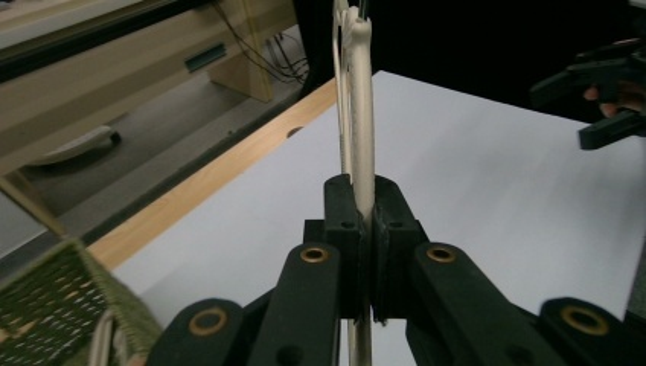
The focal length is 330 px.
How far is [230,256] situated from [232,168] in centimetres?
20.0

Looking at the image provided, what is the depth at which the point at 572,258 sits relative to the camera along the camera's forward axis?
36.7 cm

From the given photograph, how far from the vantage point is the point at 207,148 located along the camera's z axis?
1609 millimetres

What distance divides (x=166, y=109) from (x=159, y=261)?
1749mm

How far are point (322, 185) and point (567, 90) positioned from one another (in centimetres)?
32.0

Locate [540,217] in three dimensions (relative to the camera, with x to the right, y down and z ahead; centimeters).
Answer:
(27.1, 4.3, 41.0)

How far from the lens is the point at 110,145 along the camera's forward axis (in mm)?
1739

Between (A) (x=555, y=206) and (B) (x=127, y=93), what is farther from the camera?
(B) (x=127, y=93)

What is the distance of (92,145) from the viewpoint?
5.383ft

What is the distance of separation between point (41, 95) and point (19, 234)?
51.3 centimetres

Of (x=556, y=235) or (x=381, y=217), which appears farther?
(x=556, y=235)

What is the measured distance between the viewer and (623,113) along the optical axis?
0.941ft

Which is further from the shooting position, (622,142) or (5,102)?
(5,102)

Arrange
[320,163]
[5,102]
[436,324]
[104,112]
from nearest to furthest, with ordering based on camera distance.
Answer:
[436,324] → [320,163] → [5,102] → [104,112]

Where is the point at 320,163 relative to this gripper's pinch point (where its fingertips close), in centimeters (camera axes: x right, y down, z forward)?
(-1.4, -3.8, 41.8)

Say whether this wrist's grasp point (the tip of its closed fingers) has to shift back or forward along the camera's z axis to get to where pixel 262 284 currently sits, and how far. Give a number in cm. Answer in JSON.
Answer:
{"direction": "forward", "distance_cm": 27.9}

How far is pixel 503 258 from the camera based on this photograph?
1.240ft

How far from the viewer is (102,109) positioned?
1285 millimetres

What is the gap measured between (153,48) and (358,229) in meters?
1.518

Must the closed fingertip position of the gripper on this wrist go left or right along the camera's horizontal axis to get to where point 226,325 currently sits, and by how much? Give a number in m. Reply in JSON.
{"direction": "left", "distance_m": 0.026}

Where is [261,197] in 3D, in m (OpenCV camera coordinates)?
(-0.093, 0.021, 0.495)

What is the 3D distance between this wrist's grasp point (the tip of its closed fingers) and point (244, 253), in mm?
344

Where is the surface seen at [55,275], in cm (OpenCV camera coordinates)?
(-26.0, 8.9, 31.8)

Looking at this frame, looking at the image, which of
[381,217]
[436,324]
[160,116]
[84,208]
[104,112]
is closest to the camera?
[436,324]

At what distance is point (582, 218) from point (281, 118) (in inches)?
20.41

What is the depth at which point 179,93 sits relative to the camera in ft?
6.746

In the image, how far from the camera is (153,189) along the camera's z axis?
1.449 metres
